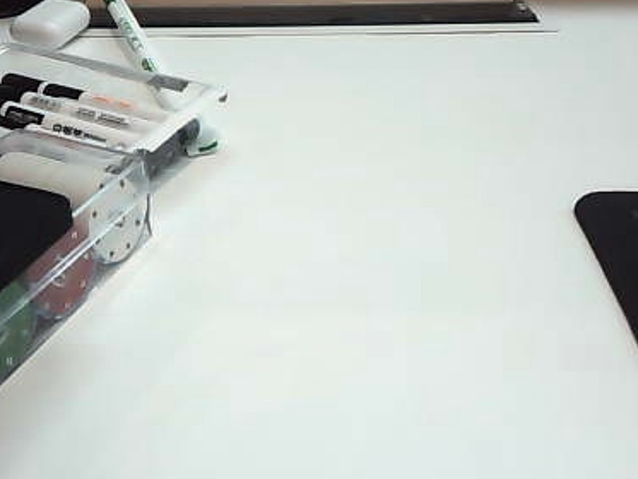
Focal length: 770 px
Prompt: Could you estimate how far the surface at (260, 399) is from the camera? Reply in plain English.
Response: Looks like 28.3cm.

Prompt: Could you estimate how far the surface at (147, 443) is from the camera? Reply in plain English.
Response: Looks like 26.5cm.

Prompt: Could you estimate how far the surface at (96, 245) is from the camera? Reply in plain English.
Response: Looks like 32.0cm.

